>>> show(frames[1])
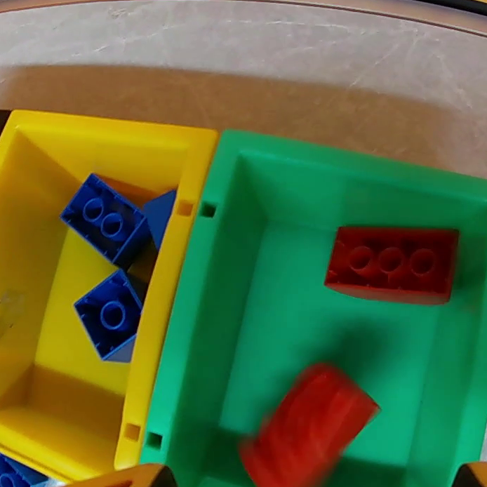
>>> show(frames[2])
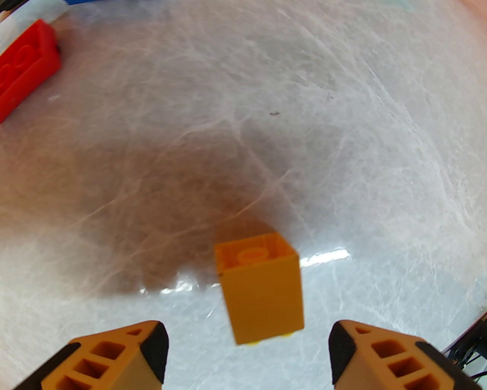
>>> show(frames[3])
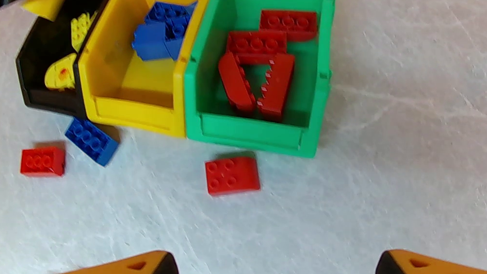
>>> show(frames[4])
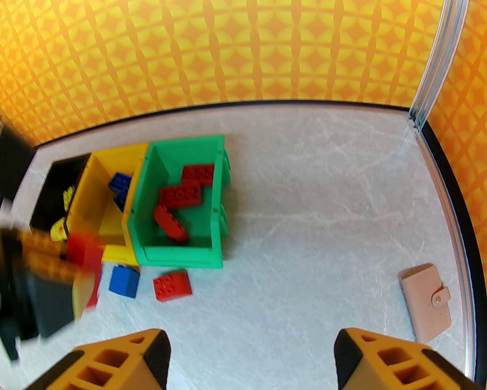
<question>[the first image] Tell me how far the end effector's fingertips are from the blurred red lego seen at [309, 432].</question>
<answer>approx. 0.102 m</answer>
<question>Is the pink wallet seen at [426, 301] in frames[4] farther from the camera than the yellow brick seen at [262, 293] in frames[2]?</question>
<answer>yes</answer>
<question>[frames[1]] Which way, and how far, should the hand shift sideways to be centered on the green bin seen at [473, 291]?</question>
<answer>right by 0.064 m</answer>
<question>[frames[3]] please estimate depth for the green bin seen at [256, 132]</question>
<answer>approx. 0.288 m</answer>
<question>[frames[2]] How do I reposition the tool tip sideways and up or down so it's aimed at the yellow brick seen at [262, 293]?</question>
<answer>right by 0.013 m, up by 0.011 m</answer>
